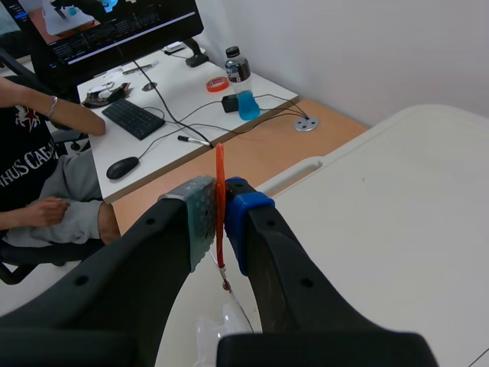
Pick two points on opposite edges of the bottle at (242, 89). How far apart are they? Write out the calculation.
Real size ≈ 22.6 cm
Edge pixels: (232, 46), (250, 119)
Apparent size = √((250 − 232)² + (119 − 46)²) = 75 px
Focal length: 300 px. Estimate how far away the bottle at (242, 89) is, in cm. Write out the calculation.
Distance = focal length × real size / apparent size = 300 × 22.6 / 75 = 90.4 cm
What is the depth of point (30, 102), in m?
0.91
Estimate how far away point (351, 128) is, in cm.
82.0
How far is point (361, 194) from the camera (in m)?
0.37
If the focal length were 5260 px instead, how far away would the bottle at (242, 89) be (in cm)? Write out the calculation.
Distance = focal length × real size / apparent size = 5260 × 22.6 / 75 = 1585.0 cm
